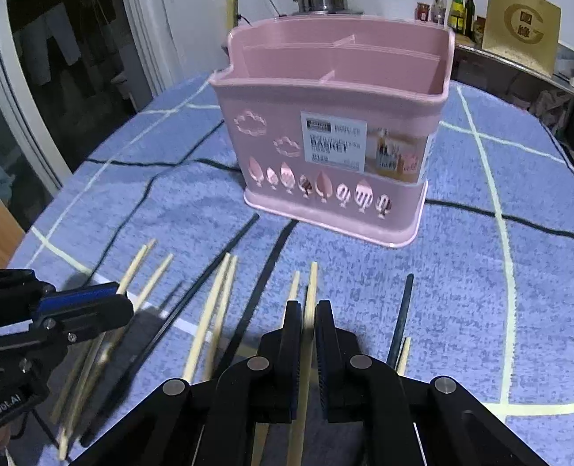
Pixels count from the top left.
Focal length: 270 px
Operator: Give me the depth of the point at <367, 371>. Measure in metres. Round it. Leave out the unit.
Robot: 0.07
Operator: Give me the depth of the point at <232, 277>. Measure in metres. Round it. Leave out the unit.
Robot: 0.18
Operator: Give me the depth of the point at <499, 90>. Measure in metres. Round it. Leave out the unit.
Robot: 0.91
Operator: Give me the depth of the point at <89, 139>. Measure in metres. Round it. Leave out the unit.
Robot: 2.41
Operator: Give me the depth of the point at <469, 257>. Measure in metres. Round it. Leave out the unit.
Robot: 0.16
Operator: Give me the depth of the point at <456, 411>. Measure in metres. Round it. Leave out the unit.
Robot: 0.05
Operator: What's the depth of the point at <200, 43> in this frame, in metres? Round it. Leave out the unit.
Robot: 0.96
Operator: Determine the distance from the point at <499, 90> to the point at <367, 371>. Measure in metres. Round it. Leave out the unit.
Robot: 1.53
